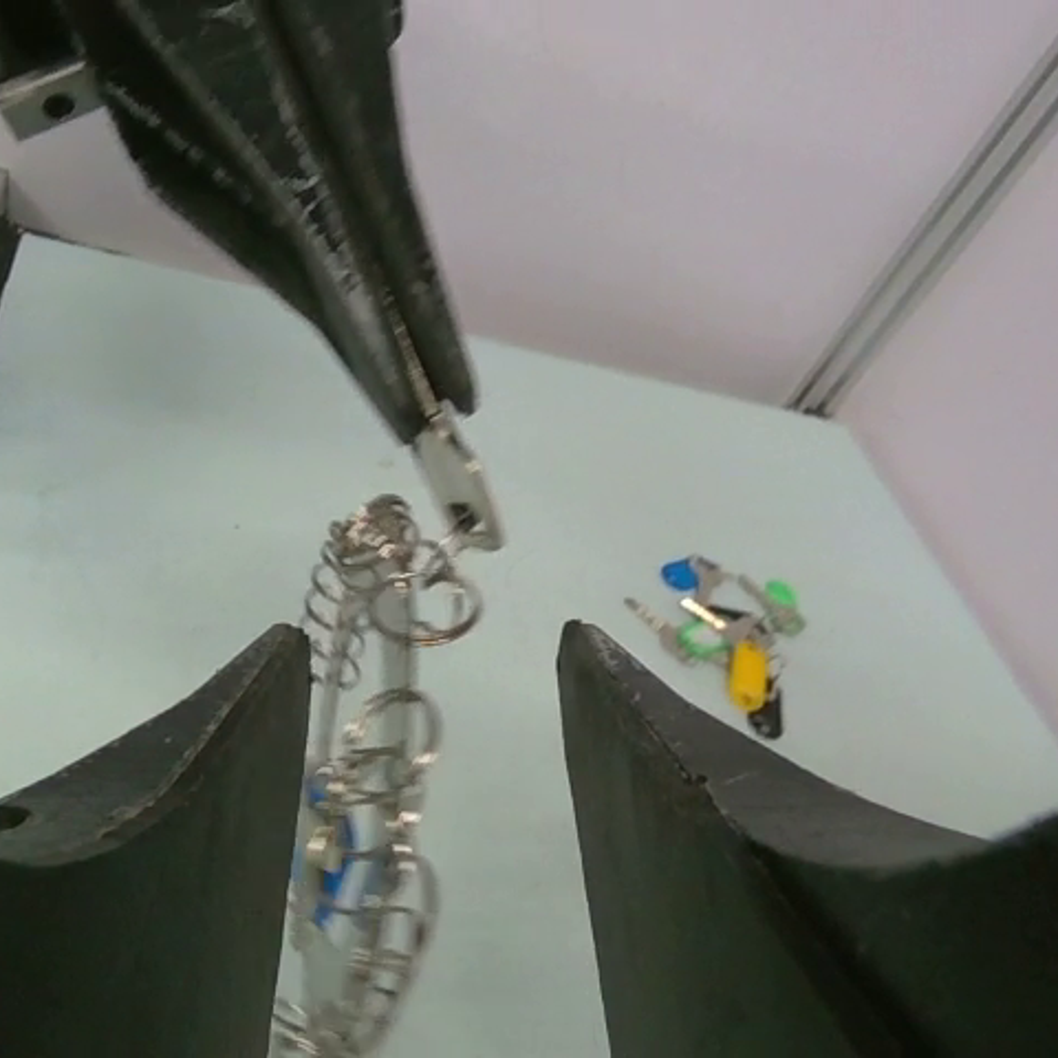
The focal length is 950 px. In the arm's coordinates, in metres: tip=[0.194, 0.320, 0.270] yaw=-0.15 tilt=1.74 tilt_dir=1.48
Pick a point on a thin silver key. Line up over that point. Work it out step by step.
Thin silver key: pixel (461, 481)
Going straight down, the gripper lands: below the picture
Gap right in the picture: about 0.000 m
Gap up in the picture: about 0.026 m
Picture right, in the arm's axes = (cos(yaw), sin(yaw)) = (cos(-0.15), sin(-0.15)) = (0.989, -0.149)
Picture up, in the arm's axes = (-sin(yaw), cos(yaw)) = (0.149, 0.989)
Move = gap right * picture right + gap up * picture up = 0.000 * (0.989, -0.149) + 0.026 * (0.149, 0.989) = (0.004, 0.026) m
Goal = tip + move = (0.194, 0.320) + (0.004, 0.026) = (0.198, 0.346) m
Distance to move = sqrt(0.004^2 + 0.026^2) = 0.026 m
Lined up already (within 0.02 m)? 0.026 >= 0.02, so no
